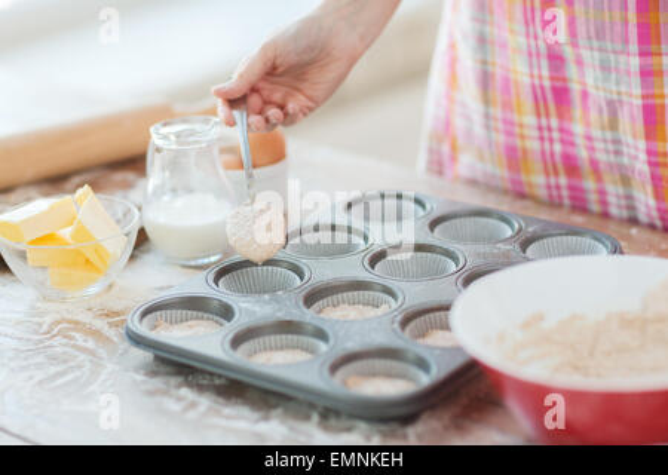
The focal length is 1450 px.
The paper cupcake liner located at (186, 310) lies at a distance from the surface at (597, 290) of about 0.306 metres.
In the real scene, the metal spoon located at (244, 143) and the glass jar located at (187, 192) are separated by 0.070 metres, point to point.
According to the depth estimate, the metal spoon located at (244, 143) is 1.193 metres from the camera.
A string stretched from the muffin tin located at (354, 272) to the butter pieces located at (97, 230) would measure 0.203 metres.
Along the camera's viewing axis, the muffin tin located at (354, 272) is 1.108 metres out.
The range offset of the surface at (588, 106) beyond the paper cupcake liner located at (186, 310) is 0.170 metres.
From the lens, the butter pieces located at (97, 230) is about 1.125 metres away.
